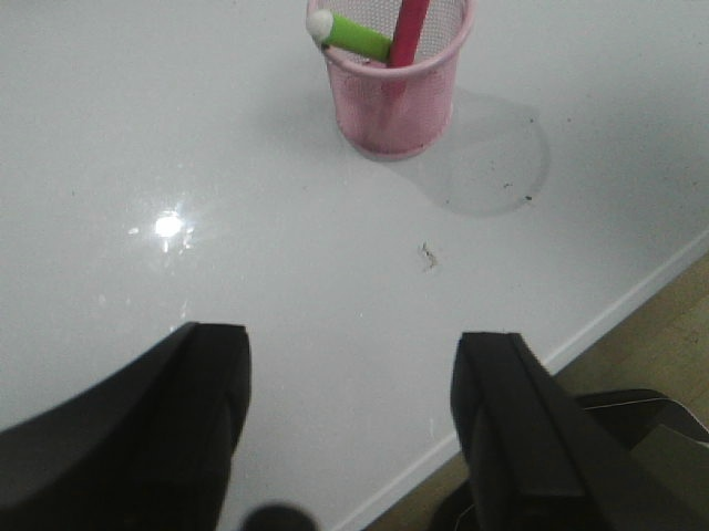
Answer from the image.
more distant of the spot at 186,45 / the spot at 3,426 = spot at 186,45
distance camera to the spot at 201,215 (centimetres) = 37.5
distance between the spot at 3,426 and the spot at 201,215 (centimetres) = 17.7
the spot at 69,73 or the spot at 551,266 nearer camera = spot at 551,266
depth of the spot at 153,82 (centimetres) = 41.5
